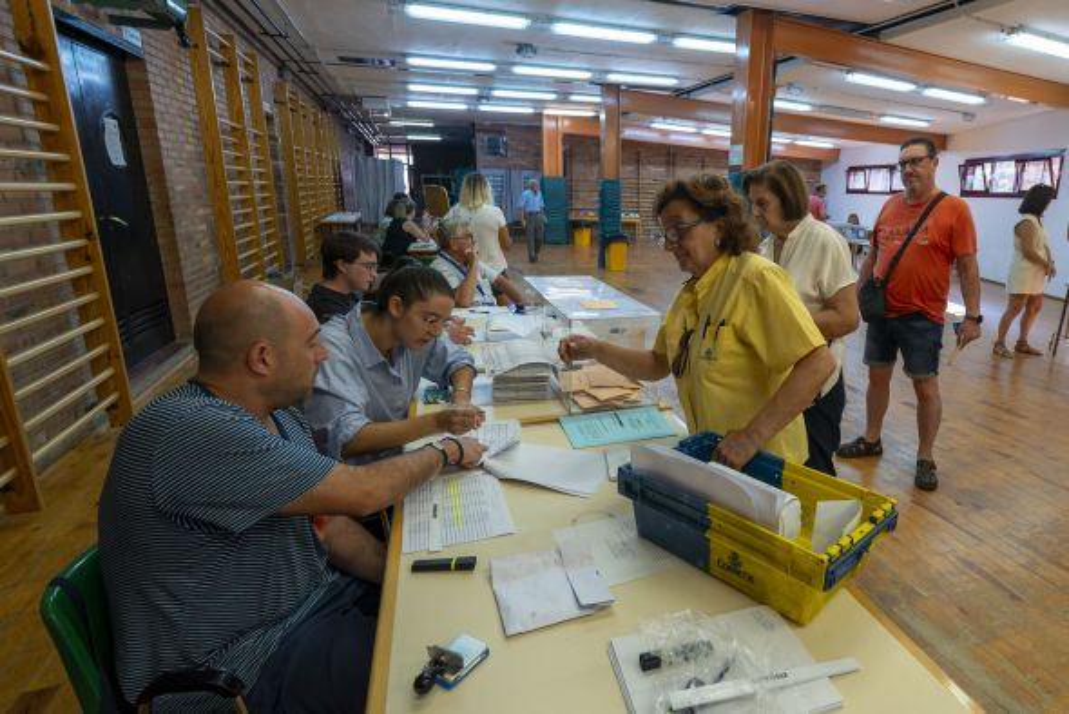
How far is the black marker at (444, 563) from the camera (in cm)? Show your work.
Edges: (410, 565), (476, 563)
Real size across the line of sight ≈ 12.9 cm
Apparent size = √((476 − 410)² + (565 − 563)²) = 66 px
Focal length ≈ 580 px
Distance from the camera = focal length × real size / apparent size = 580 × 12.9 / 66 = 113.4 cm
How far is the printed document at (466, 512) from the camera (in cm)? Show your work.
Edges: (401, 527), (506, 501)
Real size across the line of sight ≈ 24.8 cm
Apparent size = √((506 − 401)² + (527 − 501)²) = 108 px
Distance from the camera = focal length × real size / apparent size = 580 × 24.8 / 108 = 133.2 cm
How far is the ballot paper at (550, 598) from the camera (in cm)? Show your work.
Edges: (495, 605), (603, 575)
Real size across the line of sight ≈ 20.2 cm
Apparent size = √((603 − 495)² + (605 − 575)²) = 112 px
Distance from the camera = focal length × real size / apparent size = 580 × 20.2 / 112 = 104.6 cm
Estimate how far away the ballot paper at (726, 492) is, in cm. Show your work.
Edges: (633, 447), (801, 522)
Real size across the line of sight ≈ 31.2 cm
Apparent size = √((801 − 633)² + (522 − 447)²) = 184 px
Distance from the camera = focal length × real size / apparent size = 580 × 31.2 / 184 = 98.3 cm
